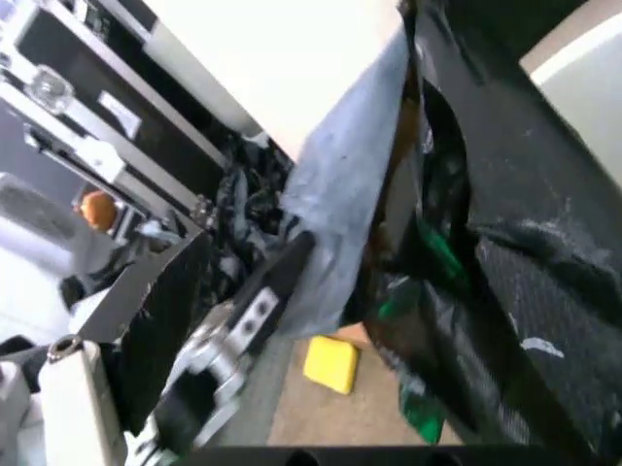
How far do you reckon the spot at pixel (190, 405) is from the spot at pixel (175, 404) (mm)? No need to be exact. Return JSON. Answer: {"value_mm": 9}
Distance between the spot at pixel (42, 42) and the spot at pixel (233, 180) please
Answer in mm. No need to be exact. Return JSON. Answer: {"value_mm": 561}
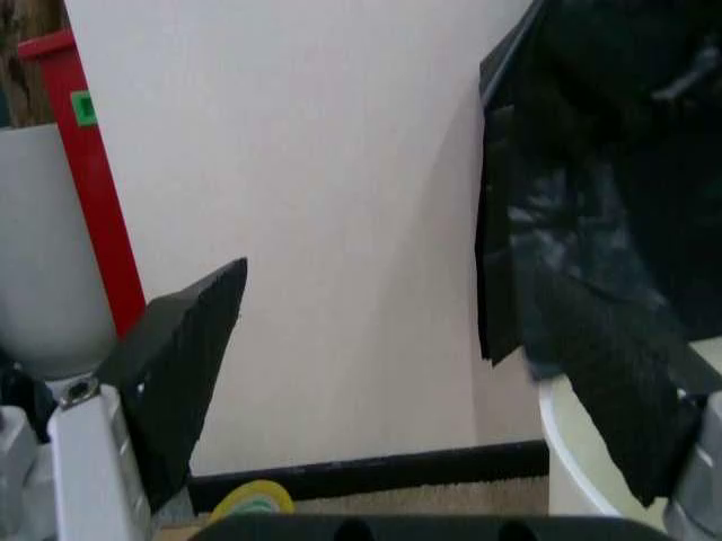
How far do you reckon the spot at pixel (438, 277) is from the spot at pixel (376, 366) (mm)? No need to be exact. Return JSON. Answer: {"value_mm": 138}
Distance between the spot at pixel (408, 420) and the spot at pixel (530, 420) please
Answer in mm. No need to be exact. Return JSON. Answer: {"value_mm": 193}
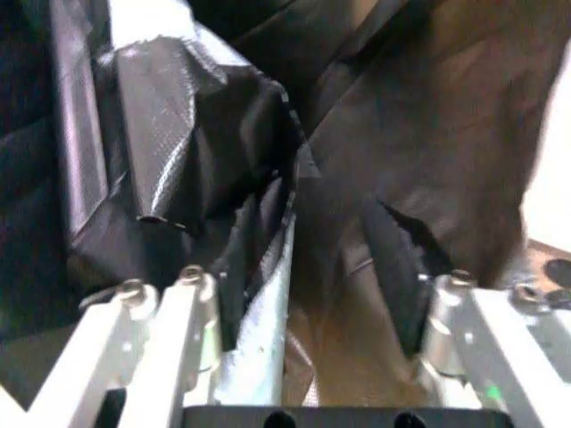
How far do you reckon the spot at pixel (10, 61) is from the spot at pixel (281, 44) (mm)? No need to be exact. Return JSON. Answer: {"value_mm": 163}
Distance between the spot at pixel (43, 57) and the spot at pixel (18, 81) please
Answer in mm. No need to be exact. Return JSON. Answer: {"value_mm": 11}
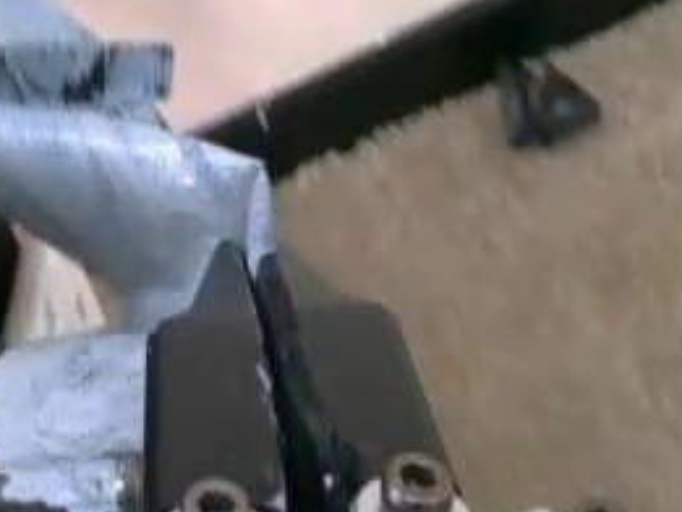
How far do you reckon the spot at pixel (348, 364) is from the spot at pixel (636, 262) (mm)? No need to be exact. Return JSON. Answer: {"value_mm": 409}
Distance between the spot at pixel (568, 359) and the spot at pixel (503, 100) please
Answer in mm. No need to be exact. Return JSON. Answer: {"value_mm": 135}
